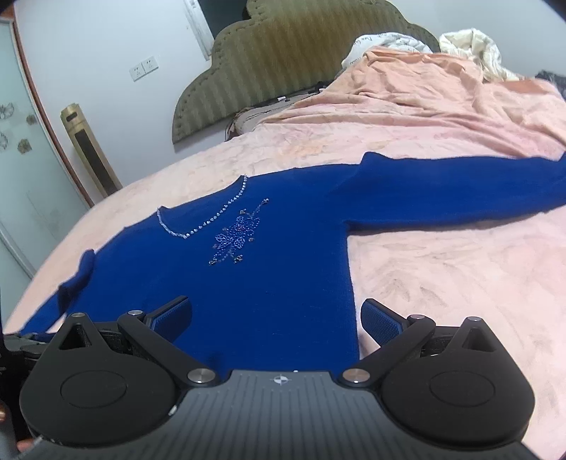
In this image, the depth of the surface at 128,229 is roughly 46cm.
The surface at 299,151 sits 46cm from the camera.
By my estimate, the surface at 188,243 is 34cm from the camera.
